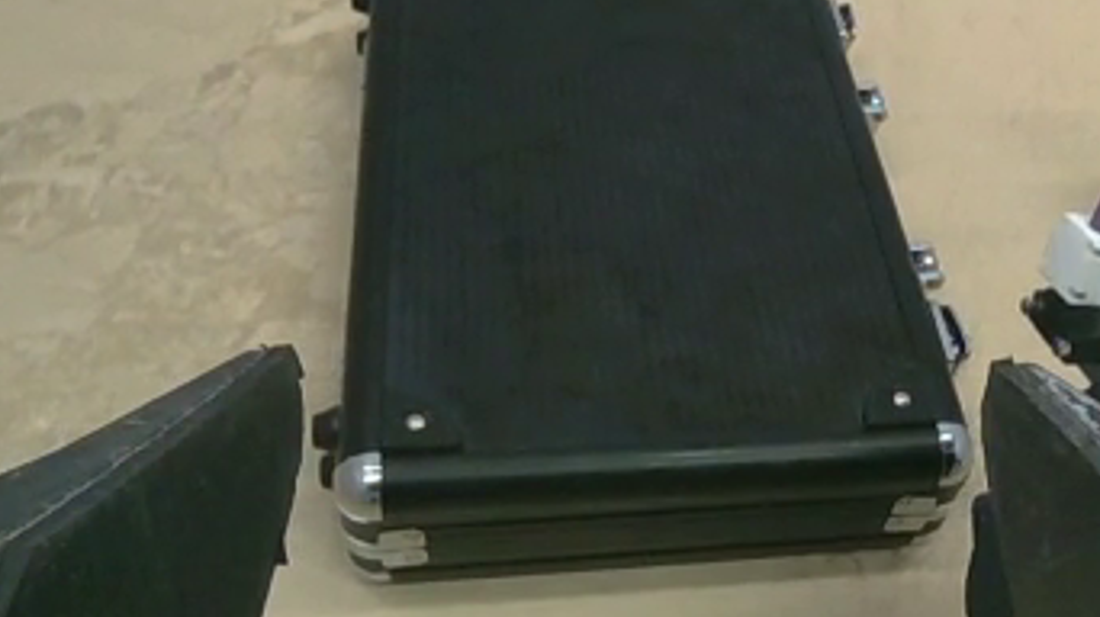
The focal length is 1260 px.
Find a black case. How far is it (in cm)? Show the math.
Location: (644, 329)
Endpoints: (353, 257), (899, 223)
Size in pixels = √((899 - 353)² + (257 - 223)²) = 547 px
Physical size ≈ 19.9 cm
Depth = focal length · physical size / size in pixels = 1260 · 19.9 / 547 = 45.8 cm
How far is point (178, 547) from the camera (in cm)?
11.1
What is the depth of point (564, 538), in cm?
40.4
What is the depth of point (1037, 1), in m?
0.695
